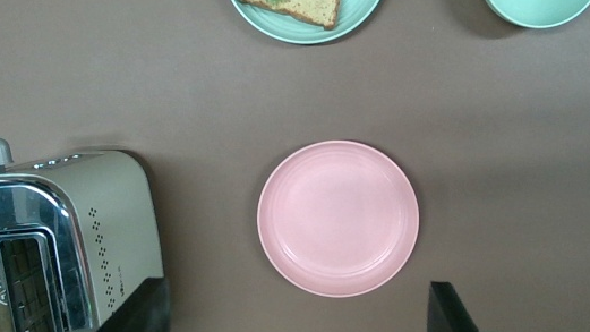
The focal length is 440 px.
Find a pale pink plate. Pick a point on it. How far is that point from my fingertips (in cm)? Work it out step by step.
Where the fingertips would meet: at (299, 305), depth ≈ 16.4 cm
Pale pink plate: at (339, 216), depth ≈ 56.0 cm
Ahead = object depth − fingertip depth = 56.0 − 16.4 = 39.6 cm
Right of the fingertips ≈ 2.5 cm
Down from the fingertips ≈ 3.6 cm
Total distance = √(ahead² + right² + down²) = √(39.6² + 2.5² + 3.6²) = 39.8 cm
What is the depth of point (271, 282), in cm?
57.6
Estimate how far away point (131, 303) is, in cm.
13.1
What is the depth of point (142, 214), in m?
0.515
